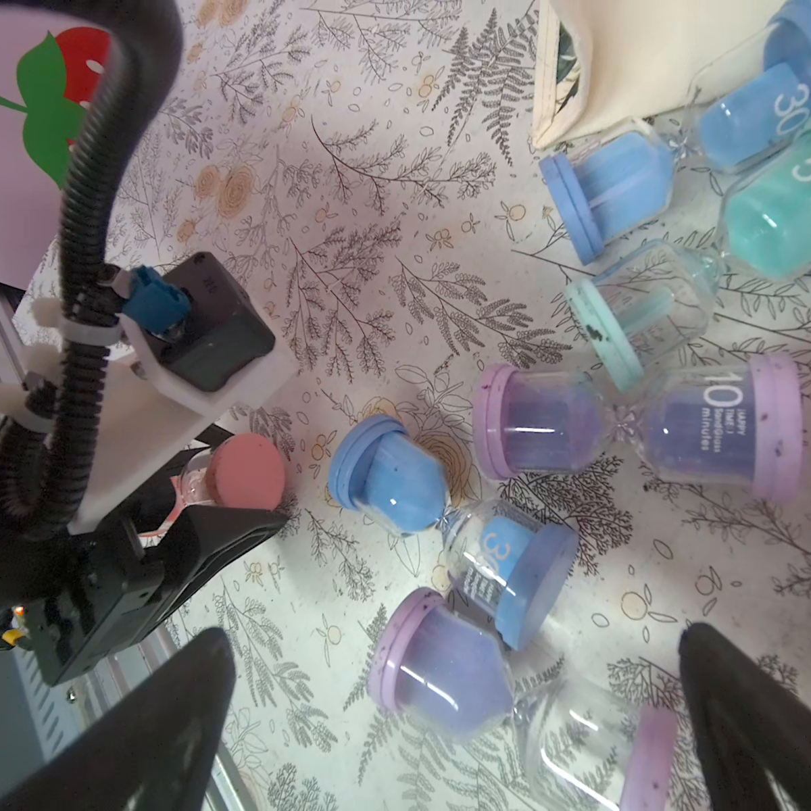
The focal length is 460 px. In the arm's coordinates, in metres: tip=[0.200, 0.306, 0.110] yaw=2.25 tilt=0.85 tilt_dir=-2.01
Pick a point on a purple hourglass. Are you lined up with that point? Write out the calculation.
Purple hourglass: at (445, 668)
Going straight down, the gripper lands at: (549, 608)
Error right in the image ~ -0.037 m
Error up in the image ~ -0.020 m
Image right, in the arm's axes = (cos(yaw), sin(yaw)) = (cos(2.25), sin(2.25)) = (-0.628, 0.778)
Image up, in the arm's axes = (-sin(yaw), cos(yaw)) = (-0.778, -0.628)
Move = error right * image right + error up * image up = -0.037 * (-0.628, 0.778) + (-0.020) * (-0.778, -0.628) = (0.039, -0.016) m
Target = tip + move = (0.200, 0.306) + (0.039, -0.016) = (0.239, 0.290) m
Distance to move = sqrt(0.039**2 + (-0.016)**2) = 0.042 m
Lined up (within 0.02 m)? 0.042 >= 0.02, so no
